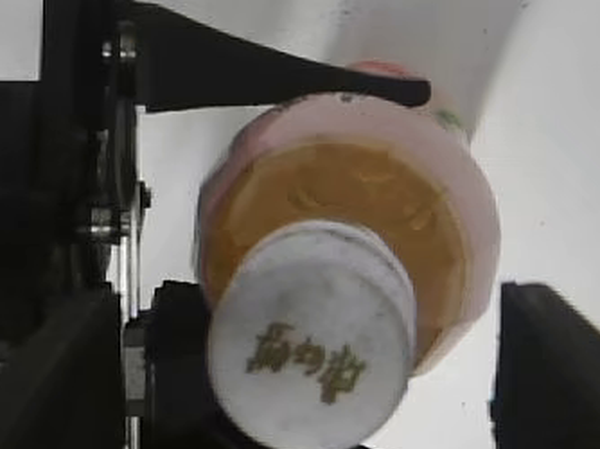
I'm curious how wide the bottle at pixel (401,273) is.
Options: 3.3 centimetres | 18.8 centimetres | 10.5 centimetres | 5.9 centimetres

5.9 centimetres

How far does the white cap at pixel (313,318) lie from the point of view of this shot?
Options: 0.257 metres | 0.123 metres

0.123 metres

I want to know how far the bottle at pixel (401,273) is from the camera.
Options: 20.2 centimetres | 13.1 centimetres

13.1 centimetres

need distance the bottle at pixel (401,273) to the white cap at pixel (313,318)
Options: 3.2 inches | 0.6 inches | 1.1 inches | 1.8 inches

0.6 inches

